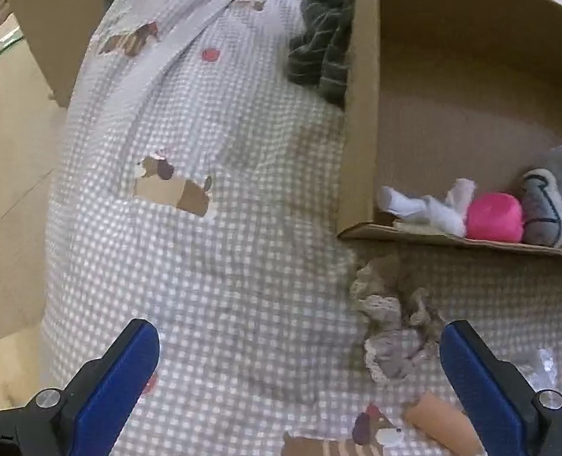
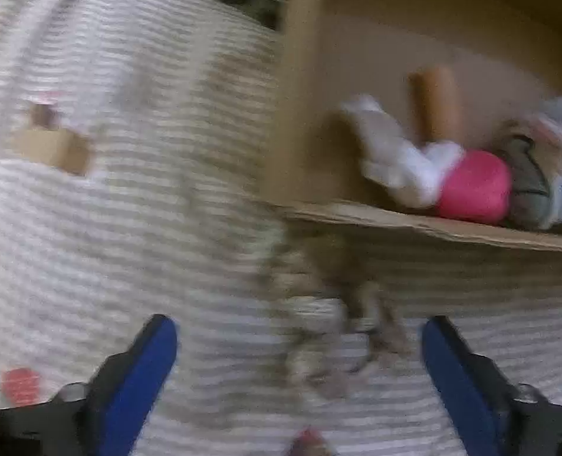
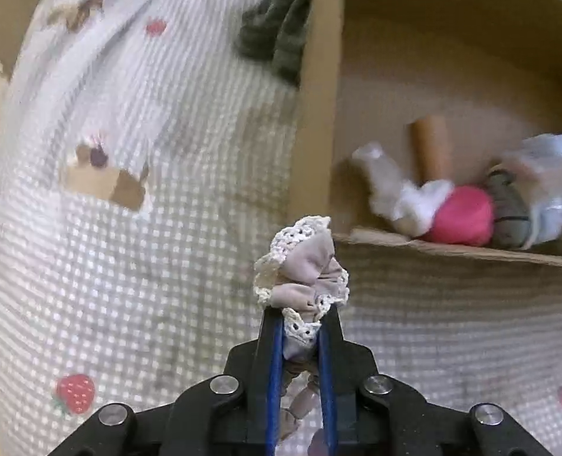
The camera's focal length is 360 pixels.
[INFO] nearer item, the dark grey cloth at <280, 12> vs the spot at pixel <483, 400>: spot at pixel <483, 400>
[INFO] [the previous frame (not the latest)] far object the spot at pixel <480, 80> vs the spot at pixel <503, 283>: spot at pixel <480, 80>
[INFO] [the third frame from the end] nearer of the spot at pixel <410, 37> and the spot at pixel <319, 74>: spot at pixel <410, 37>
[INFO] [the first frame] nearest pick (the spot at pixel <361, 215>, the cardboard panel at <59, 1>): spot at pixel <361, 215>
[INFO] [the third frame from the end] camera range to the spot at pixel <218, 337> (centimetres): 21.6
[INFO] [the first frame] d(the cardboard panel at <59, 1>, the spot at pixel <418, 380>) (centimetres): 86.6
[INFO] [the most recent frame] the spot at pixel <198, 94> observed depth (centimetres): 25.9
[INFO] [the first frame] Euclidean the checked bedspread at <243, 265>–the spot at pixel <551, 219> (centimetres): 22.8
